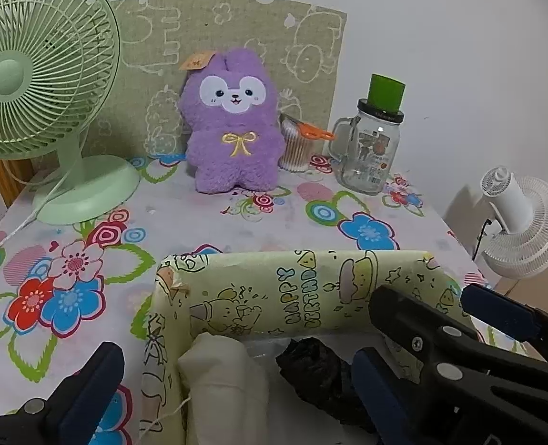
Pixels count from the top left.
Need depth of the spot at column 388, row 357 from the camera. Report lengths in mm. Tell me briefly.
The spot at column 388, row 357 sits 220 millimetres from the camera.
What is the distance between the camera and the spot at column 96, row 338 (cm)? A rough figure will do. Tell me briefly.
The distance from the camera to the spot at column 96, row 338 is 20 centimetres.
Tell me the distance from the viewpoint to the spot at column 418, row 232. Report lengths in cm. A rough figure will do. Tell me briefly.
The range from the camera to the spot at column 418, row 232 is 40 centimetres.
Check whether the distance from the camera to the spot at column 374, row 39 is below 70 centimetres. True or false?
True
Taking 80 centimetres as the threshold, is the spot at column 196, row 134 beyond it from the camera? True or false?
False
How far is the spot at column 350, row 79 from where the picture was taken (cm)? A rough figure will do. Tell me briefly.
The camera is separated from the spot at column 350, row 79 by 47 centimetres.
